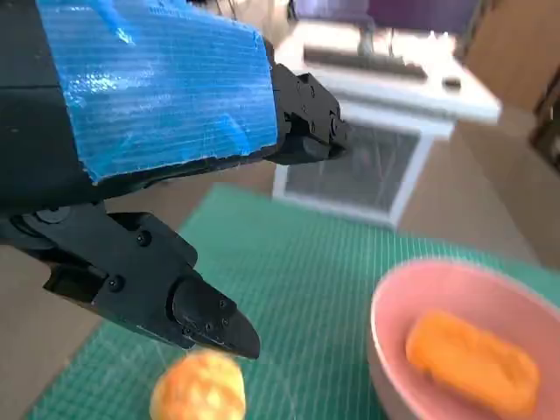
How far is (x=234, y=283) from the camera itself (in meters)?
0.409

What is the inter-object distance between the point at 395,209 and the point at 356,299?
51.01 inches

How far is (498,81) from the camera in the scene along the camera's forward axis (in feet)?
10.452

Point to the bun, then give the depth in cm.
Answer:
(198, 388), 26.1 cm

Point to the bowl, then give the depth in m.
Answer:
[394,350], 0.325 m

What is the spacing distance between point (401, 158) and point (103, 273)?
5.293ft

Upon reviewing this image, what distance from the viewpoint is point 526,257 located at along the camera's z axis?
1656 millimetres

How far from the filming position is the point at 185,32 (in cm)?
6.4

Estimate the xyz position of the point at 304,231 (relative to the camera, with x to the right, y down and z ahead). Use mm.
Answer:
(37, 28, 508)

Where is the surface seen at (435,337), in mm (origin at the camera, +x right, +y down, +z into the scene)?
(144, 115, 314)

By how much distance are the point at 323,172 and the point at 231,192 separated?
118.8 centimetres

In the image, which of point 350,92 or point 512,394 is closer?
point 512,394

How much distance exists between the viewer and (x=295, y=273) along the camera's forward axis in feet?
1.431

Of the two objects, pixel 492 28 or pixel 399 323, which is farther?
pixel 492 28

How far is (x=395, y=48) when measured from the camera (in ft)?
4.528

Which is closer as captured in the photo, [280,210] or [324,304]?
[324,304]

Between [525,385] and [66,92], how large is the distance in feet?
1.215

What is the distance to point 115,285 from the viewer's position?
0.077m

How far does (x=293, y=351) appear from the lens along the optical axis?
0.348 meters
